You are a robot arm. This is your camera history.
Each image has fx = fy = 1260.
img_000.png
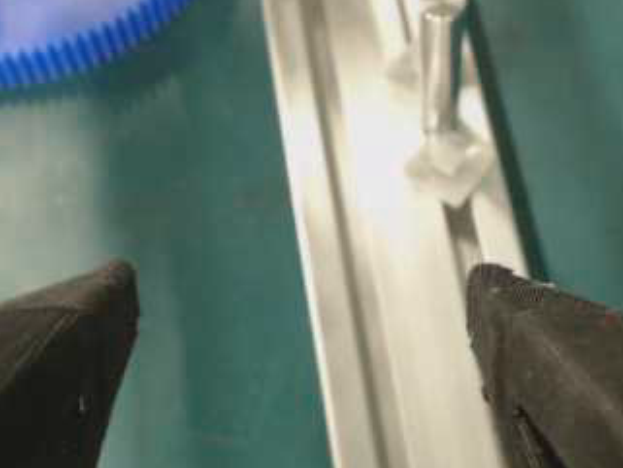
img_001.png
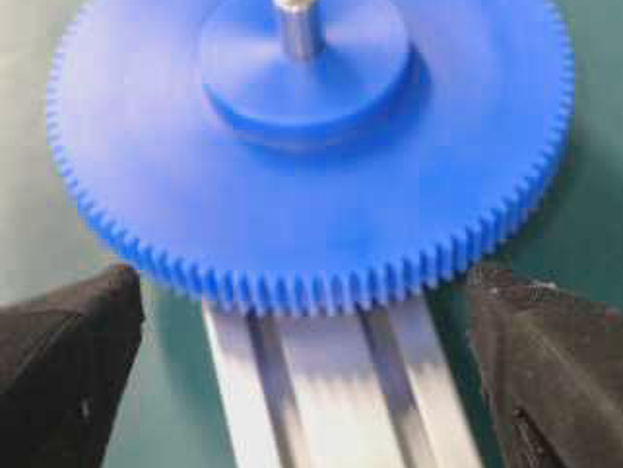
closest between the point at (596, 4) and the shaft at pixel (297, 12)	shaft at pixel (297, 12)
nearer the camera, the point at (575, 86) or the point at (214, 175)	point at (214, 175)
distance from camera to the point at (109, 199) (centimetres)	34.0
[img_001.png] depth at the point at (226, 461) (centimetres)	34.4
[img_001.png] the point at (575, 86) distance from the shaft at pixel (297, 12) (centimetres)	12.0
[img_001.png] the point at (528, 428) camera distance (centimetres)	14.4
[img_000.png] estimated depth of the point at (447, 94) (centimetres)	34.3
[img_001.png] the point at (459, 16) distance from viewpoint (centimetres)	36.7
